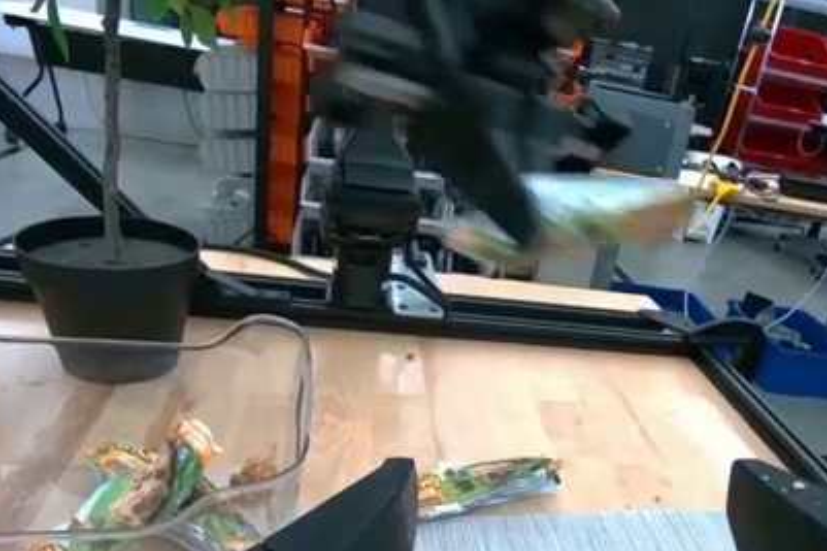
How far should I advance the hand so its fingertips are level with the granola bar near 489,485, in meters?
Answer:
The granola bar near 489,485 is 0.296 meters ahead.
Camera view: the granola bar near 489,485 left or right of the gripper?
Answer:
Hmm, left.
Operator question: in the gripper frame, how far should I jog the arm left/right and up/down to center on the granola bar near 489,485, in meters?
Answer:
The gripper should go 0.024 meters left and 0.173 meters down.
